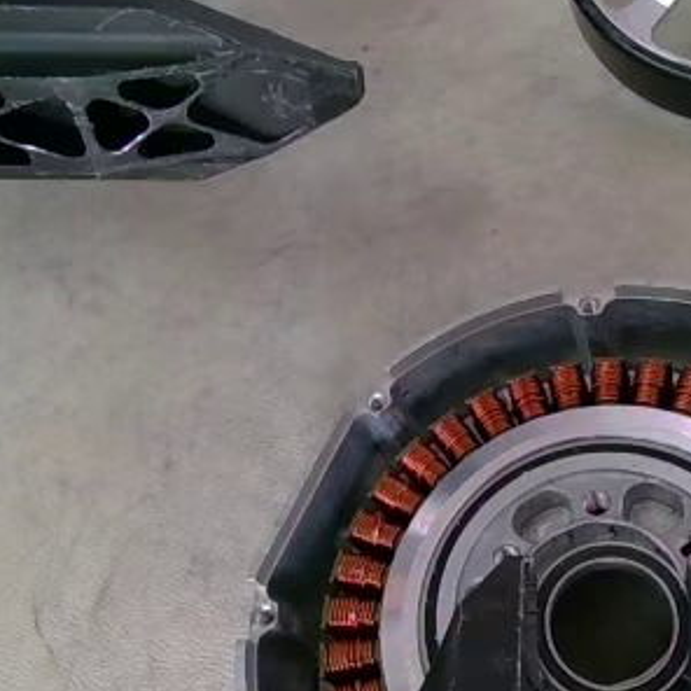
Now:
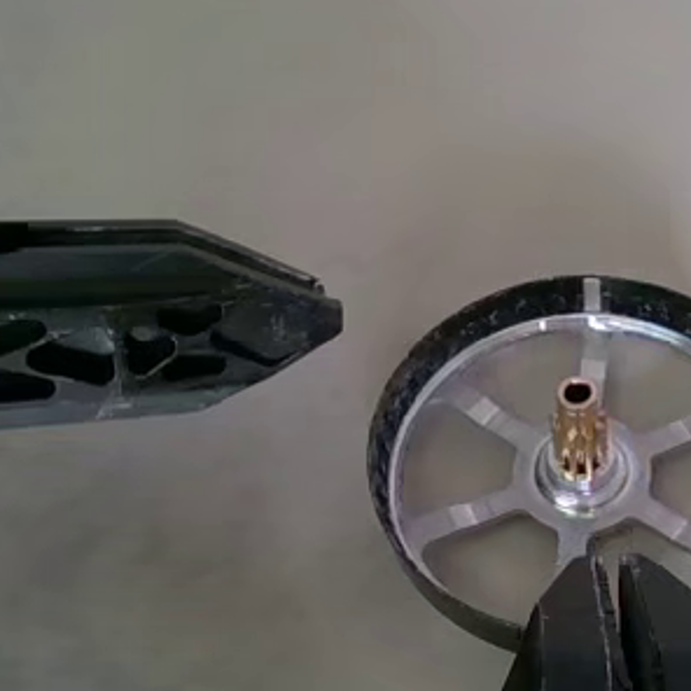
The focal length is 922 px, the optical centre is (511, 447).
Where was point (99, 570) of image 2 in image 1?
[561, 108]
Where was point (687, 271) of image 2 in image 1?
out of view
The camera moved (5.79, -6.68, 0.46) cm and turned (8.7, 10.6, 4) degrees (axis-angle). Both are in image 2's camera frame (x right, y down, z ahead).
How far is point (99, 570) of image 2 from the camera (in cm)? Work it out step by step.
Same point in image 1: (561, 108)
Lens distortion: small
Corrected for the turn = (561, 108) rotated by (-8.7, -10.6, -4) degrees = (373, 261)
Disparity in y = 261 − 570 = -309 px
Pixels from centre = 261 − 447 = -186 px
Depth = (focal length × move down − pixels from centre × move ahead) ÷ disparity = (922 × (-6.68) − (-186) × 0.46) ÷ (-309) = (-6158.96 − (-85.56)) ÷ (-309) = -6073.4 ÷ (-309) = 19.7 cm
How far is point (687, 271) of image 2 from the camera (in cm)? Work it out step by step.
Same point in image 1: out of view, so can't triangulate
Depth by eye ≈ 23.1 cm
